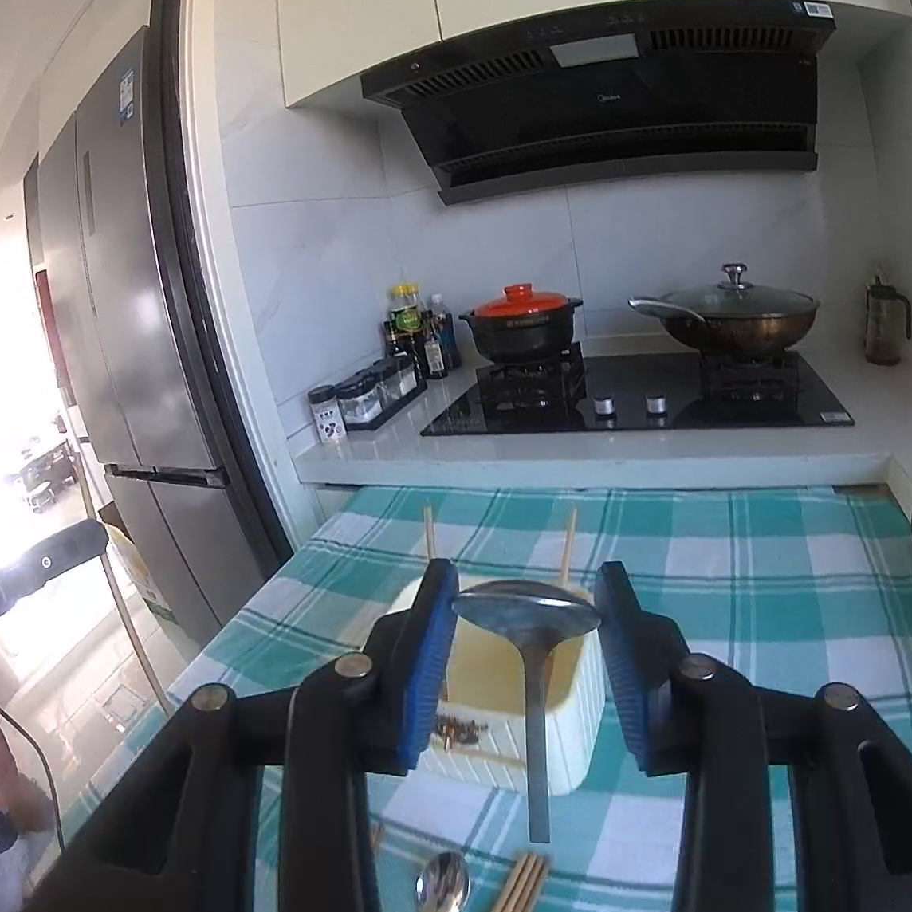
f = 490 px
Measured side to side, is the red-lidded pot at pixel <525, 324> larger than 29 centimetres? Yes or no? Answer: no
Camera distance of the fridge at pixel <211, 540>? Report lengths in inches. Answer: Along the camera's viewing axis, the fridge at pixel <211, 540> is 40.5 inches out.
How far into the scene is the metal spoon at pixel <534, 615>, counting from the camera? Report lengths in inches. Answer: The distance from the camera to the metal spoon at pixel <534, 615> is 4.4 inches.
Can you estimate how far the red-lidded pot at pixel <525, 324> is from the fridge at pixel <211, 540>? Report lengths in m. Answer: Taking depth into account, the fridge at pixel <211, 540> and the red-lidded pot at pixel <525, 324> are 0.919 metres apart.
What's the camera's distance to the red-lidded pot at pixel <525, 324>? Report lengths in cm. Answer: The red-lidded pot at pixel <525, 324> lies at roughly 89.2 centimetres from the camera.
